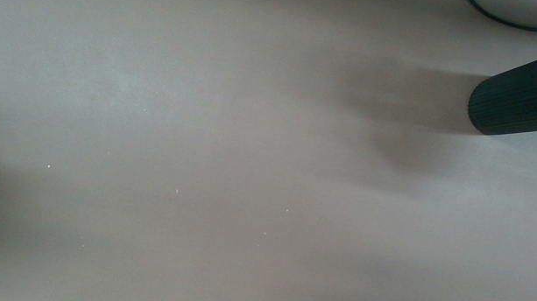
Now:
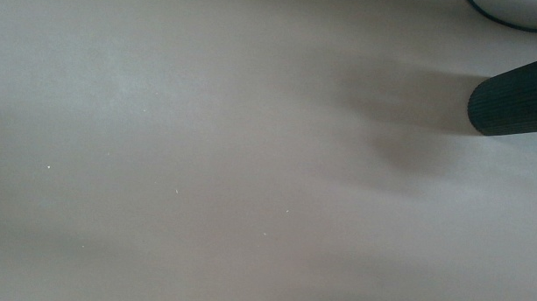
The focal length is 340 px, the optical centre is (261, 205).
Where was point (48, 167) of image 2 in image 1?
[48, 166]
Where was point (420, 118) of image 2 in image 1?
[421, 117]
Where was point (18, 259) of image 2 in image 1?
[18, 258]
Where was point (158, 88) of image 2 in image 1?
[159, 88]
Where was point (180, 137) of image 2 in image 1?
[180, 137]
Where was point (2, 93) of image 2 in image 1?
[2, 92]
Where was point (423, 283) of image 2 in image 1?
[424, 282]
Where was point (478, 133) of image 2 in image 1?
[479, 132]
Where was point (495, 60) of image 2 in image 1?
[495, 60]
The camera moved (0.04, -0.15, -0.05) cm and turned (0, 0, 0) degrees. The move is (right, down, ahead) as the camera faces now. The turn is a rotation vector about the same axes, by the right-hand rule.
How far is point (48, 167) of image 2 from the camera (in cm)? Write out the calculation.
Match in image 1: (48, 166)
Lens distortion: small
With the camera's turn undone = (48, 166) rotated by (0, 0, 0) degrees = (48, 166)
Disparity in y = 166 - 167 = -1 px, too small to triangulate
Depth ≈ 57.3 cm
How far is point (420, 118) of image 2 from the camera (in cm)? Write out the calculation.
Match in image 1: (421, 117)
Lens distortion: small
With the camera's turn undone = (421, 117) rotated by (0, 0, 0) degrees = (421, 117)
Disparity in x = 421 - 420 = 1 px, too small to triangulate
Depth ≈ 56.6 cm
